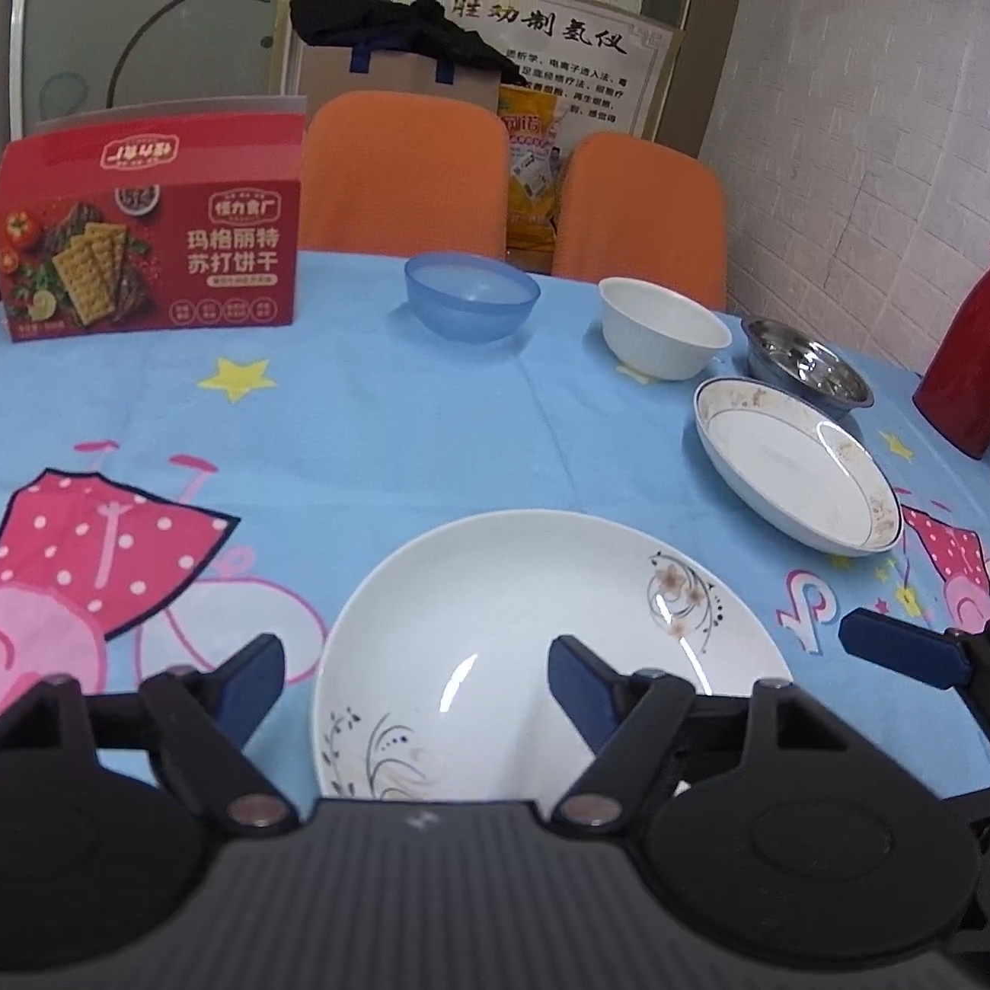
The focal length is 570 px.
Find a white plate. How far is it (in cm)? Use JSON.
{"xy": [797, 469], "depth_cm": 35.5}
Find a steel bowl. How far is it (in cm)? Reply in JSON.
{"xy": [801, 359], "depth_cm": 45.2}
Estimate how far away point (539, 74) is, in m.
1.06
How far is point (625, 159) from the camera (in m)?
0.85
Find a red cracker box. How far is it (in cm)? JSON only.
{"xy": [158, 221], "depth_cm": 30.9}
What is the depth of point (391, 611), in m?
0.18
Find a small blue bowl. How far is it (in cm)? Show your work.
Pixel: (446, 304)
Endpoints: (407, 287), (532, 309)
Size in pixels = √((532 - 407)² + (309 - 287)²) = 127 px
True size ≈ 8.8 cm
Depth = focal length · true size / size in pixels = 570 · 8.8 / 127 = 39.5 cm
